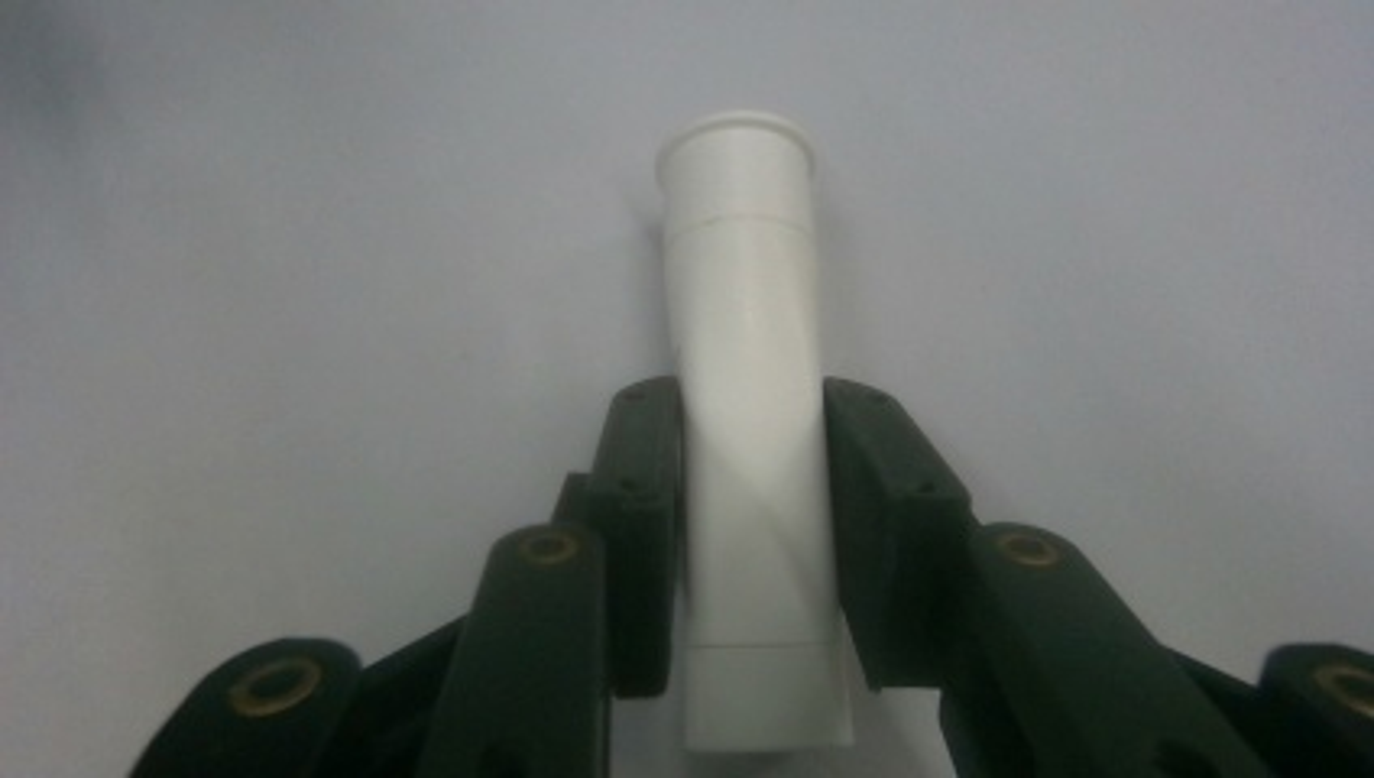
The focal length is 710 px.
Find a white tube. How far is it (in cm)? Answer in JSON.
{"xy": [766, 692], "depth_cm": 7.4}
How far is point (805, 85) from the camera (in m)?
0.14
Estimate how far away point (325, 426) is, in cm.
11.6
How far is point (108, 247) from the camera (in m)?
0.13
